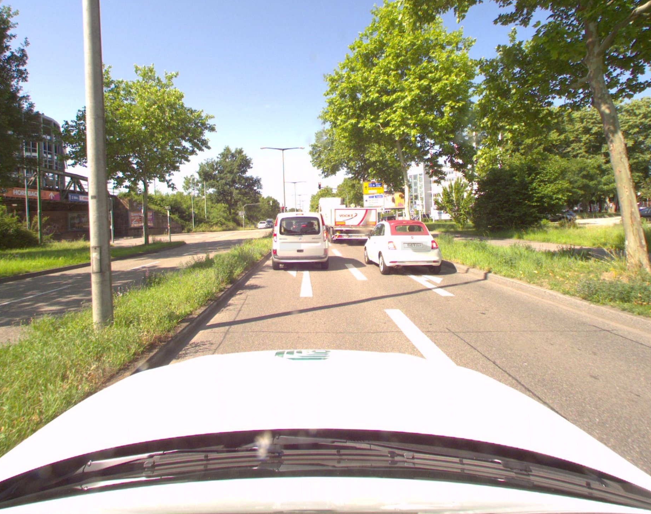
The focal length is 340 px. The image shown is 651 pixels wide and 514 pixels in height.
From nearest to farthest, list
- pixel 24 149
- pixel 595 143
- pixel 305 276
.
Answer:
pixel 305 276, pixel 24 149, pixel 595 143

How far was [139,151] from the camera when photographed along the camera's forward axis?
21.5 metres

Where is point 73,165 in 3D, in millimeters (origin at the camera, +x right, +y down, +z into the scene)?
(-16764, -5937, 20991)

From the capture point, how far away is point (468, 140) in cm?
2091

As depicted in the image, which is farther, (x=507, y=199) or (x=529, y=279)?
(x=507, y=199)

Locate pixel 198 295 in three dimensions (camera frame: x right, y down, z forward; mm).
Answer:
(-2130, 616, 5673)

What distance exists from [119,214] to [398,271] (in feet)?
179

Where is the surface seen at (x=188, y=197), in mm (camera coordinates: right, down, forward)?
(-29614, -12650, 70722)

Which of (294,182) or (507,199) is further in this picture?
(294,182)

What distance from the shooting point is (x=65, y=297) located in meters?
7.55

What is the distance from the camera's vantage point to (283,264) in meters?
11.0

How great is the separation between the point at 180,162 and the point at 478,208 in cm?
2275

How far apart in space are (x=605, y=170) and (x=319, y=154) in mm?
49777

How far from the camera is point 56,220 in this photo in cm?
4678

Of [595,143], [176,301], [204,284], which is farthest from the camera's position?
[595,143]

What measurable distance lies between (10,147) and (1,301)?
15032mm

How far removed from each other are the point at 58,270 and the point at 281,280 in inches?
389

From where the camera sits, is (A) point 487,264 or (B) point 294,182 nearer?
(A) point 487,264

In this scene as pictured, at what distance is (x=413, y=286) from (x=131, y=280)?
307 inches

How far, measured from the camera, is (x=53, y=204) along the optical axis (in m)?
42.6

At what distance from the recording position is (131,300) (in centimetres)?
568

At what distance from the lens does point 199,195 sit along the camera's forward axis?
231ft

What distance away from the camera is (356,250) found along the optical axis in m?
17.2
